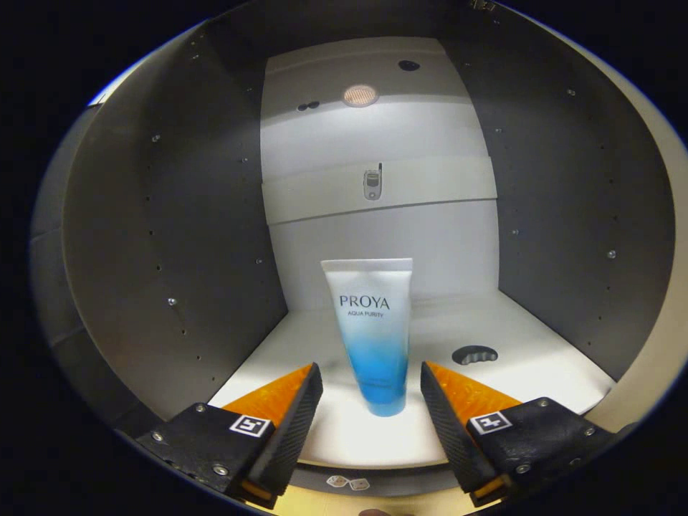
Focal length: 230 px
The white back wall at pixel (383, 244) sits 0.313 m from the camera.
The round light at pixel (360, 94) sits 0.290 m from the camera.
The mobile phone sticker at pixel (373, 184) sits 0.304 m from the camera.
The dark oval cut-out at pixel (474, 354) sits 0.171 m from the camera.
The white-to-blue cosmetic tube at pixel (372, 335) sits 0.109 m from the camera.
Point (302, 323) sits 0.311 m from the camera.
